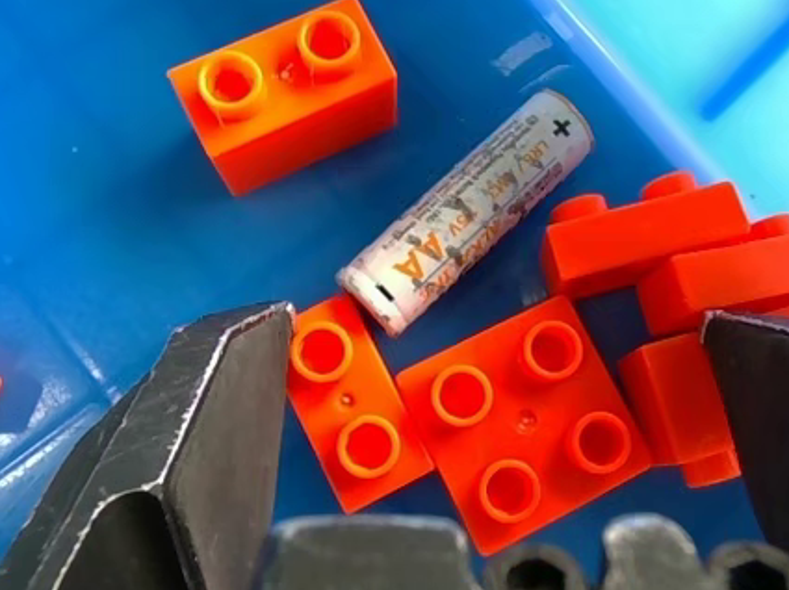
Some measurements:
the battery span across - 0.013 m
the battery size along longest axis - 0.048 m
